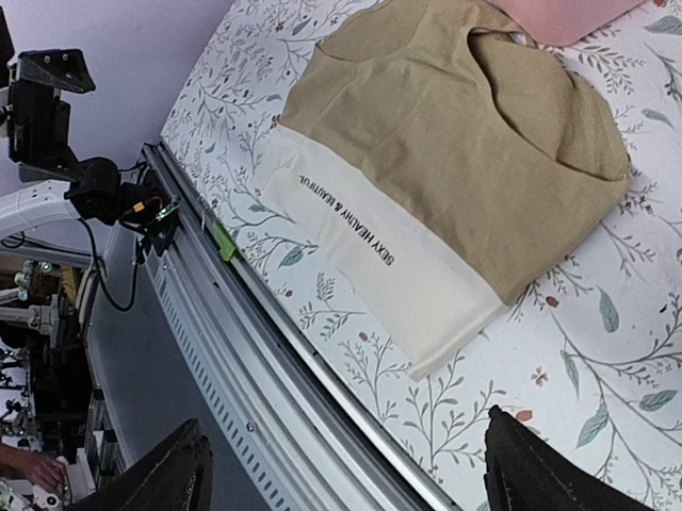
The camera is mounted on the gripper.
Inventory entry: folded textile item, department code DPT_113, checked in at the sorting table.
### distance the spot at pixel (503, 171) and the point near (448, 138)
In m, please. Answer in a sentence.
Going straight from the spot at pixel (503, 171) to the point near (448, 138) covers 0.05 meters.

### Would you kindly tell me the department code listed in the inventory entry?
The department code listed is DPT_113.

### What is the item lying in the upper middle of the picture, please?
It is a piece of tan and white fabric with dark lettering printed on the white part.

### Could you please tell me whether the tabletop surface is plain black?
No, it is a light surface with a pattern of leaves and flowers.

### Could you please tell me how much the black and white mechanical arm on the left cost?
I'm sorry, but the photo can't tell me what the mechanical arm cost.

### Give an estimate of the distance between the spot at pixel (651, 248) and the spot at pixel (470, 340). In m, please. Answer in a sentence.
The distance from the spot at pixel (651, 248) to the spot at pixel (470, 340) is 0.13 meters.

### If I'm looking through this camera, how far away is the point near (448, 138)? In m, please. Answer in a sentence.
As far as I can tell, the point near (448, 138) is 0.24 meters from the camera.

